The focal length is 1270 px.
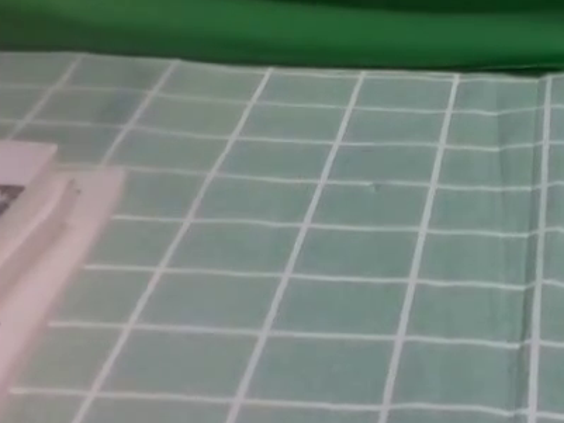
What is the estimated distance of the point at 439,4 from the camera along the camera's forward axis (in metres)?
0.617

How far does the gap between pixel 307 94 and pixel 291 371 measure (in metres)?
0.208

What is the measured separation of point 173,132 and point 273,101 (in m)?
0.050

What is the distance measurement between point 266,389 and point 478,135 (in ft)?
0.617

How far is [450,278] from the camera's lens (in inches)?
17.09

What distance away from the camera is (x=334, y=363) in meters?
0.396

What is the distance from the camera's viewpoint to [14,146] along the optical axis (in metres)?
0.484

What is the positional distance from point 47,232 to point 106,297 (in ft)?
0.137

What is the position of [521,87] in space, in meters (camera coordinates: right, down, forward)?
(0.106, -0.056, 0.567)

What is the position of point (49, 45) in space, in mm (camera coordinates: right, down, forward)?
(-108, -78, 641)

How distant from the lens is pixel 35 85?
60.2cm

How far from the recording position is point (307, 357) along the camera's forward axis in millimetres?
400

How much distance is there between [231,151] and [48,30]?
0.510 feet

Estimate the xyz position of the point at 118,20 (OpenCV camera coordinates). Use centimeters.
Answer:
(-7.6, -9.1, 63.8)

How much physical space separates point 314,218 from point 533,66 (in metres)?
0.171

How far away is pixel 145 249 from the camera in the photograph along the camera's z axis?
465mm

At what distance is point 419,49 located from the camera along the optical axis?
1.982 feet

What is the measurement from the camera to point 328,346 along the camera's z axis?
40.5 cm
